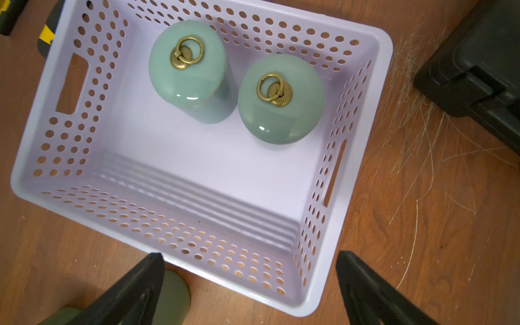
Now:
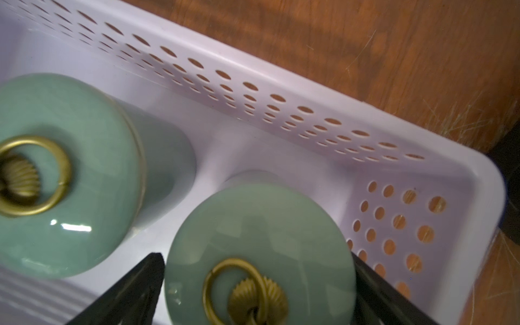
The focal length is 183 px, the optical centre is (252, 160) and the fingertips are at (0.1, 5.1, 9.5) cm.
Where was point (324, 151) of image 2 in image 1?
[316, 72]
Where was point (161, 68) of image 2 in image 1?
[219, 29]
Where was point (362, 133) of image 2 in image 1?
[326, 34]
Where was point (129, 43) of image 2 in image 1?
[209, 13]
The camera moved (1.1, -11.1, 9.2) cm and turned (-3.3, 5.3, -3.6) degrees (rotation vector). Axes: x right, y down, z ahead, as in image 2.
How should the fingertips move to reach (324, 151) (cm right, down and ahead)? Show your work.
Match in image 1: (316, 72)
Lens distortion: small, but non-square pixels can throw off triangulation
Depth ≈ 14.5 cm
Right of the camera = (x − centre x) × depth ÷ focal length = (324 − 252) × 14.5 ÷ 183 = 5.7 cm
Down from the camera = (y − centre y) × depth ÷ focal length = (151 − 160) × 14.5 ÷ 183 = -0.7 cm
Offset = (right, down, depth) − fingertips = (5.7, -0.7, 14.5) − (0.1, 5.1, 9.5) = (5.6, -5.8, 5.0) cm
Between the fingers? no
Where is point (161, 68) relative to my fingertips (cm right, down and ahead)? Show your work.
Match in image 1: (219, 29)
Lens distortion: small, but non-square pixels can throw off triangulation
Depth ≈ 12.3 cm
Right of the camera ≈ -6.2 cm
Down from the camera ≈ -5.7 cm
Offset = (right, down, depth) − fingertips = (-6.2, -5.7, 12.3) − (0.1, 5.1, 9.5) = (-6.3, -10.8, 2.8) cm
Between the fingers? no
